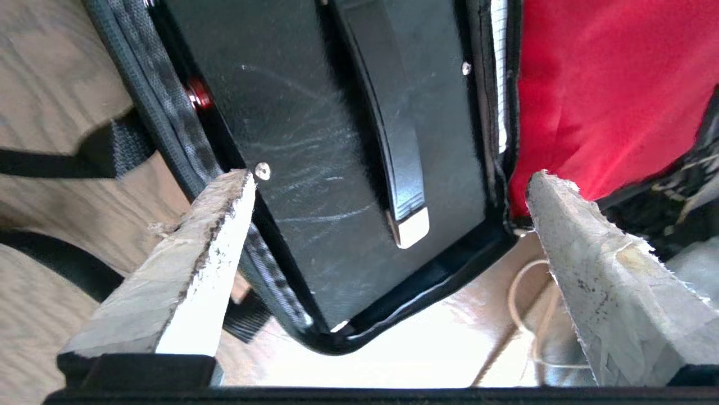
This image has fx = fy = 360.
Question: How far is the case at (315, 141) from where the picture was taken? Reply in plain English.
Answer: In this image, the depth of the case at (315, 141) is roughly 20.0 centimetres.

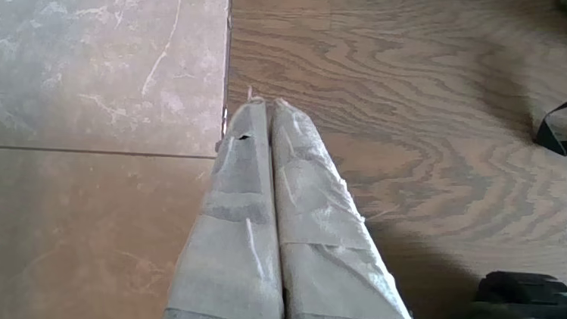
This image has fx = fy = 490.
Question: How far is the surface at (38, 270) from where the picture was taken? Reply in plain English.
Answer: In this image, the depth of the surface at (38, 270) is roughly 56.3 centimetres.

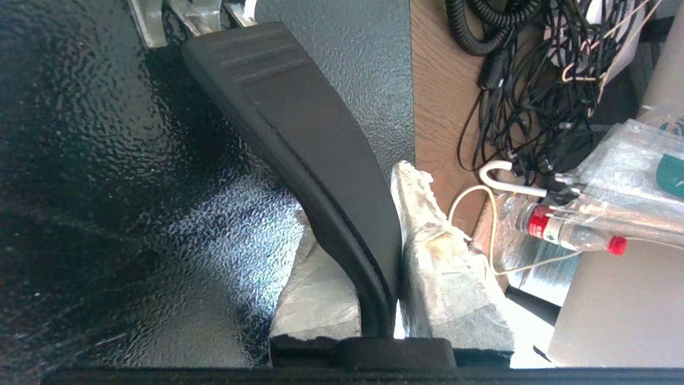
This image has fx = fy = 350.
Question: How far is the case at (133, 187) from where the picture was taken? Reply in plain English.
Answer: In this image, the depth of the case at (133, 187) is roughly 16.2 centimetres.

